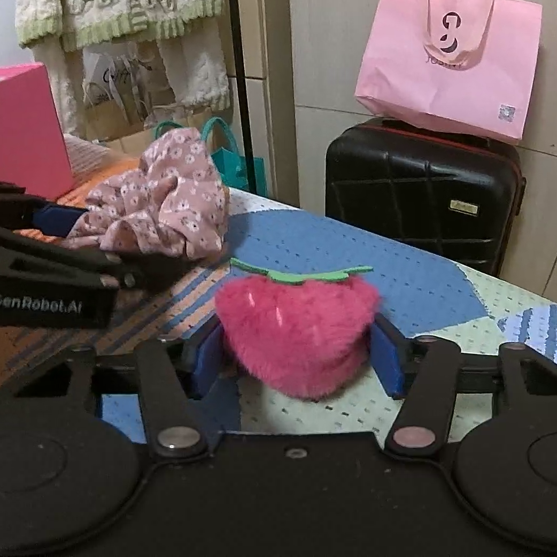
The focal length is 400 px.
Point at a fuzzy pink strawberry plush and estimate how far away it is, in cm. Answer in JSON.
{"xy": [300, 338], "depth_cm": 11.8}
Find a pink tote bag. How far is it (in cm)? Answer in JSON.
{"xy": [449, 61], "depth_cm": 60.2}
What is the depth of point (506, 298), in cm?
18.3
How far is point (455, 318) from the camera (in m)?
0.17
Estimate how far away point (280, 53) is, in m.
1.09
